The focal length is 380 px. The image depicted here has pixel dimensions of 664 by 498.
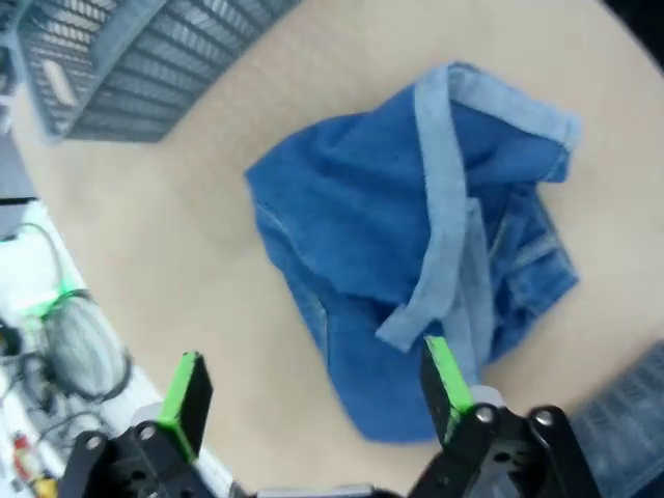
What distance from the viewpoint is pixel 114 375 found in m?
0.575

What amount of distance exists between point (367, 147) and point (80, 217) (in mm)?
360

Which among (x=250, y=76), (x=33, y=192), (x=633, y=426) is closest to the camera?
(x=633, y=426)

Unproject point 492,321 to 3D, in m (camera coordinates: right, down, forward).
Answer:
(0.107, 0.042, 0.231)

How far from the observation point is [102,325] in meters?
0.566

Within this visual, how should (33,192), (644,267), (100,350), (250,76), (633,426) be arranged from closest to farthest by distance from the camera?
(633,426)
(644,267)
(250,76)
(100,350)
(33,192)

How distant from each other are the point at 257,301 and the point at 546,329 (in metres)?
0.245

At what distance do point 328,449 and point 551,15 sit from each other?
0.442 meters

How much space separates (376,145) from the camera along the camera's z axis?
211 mm

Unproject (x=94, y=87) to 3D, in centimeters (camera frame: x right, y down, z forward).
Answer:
(-16.4, -11.8, 20.6)

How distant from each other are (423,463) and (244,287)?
230 mm

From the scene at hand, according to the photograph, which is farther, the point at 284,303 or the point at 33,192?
the point at 33,192

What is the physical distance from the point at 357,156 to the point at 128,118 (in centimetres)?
20.1

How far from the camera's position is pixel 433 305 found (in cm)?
20.3

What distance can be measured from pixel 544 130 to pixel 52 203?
53.4 centimetres

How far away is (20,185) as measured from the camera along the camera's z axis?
1.591 m

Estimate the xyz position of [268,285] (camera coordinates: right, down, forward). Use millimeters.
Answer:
(-54, 24, 320)

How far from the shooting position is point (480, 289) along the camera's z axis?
0.229m

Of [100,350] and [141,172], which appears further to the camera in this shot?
[100,350]

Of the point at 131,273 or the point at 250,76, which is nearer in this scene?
the point at 250,76

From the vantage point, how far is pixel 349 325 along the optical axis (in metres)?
0.265

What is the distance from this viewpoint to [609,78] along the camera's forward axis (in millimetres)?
225

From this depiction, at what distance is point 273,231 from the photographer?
0.864 ft
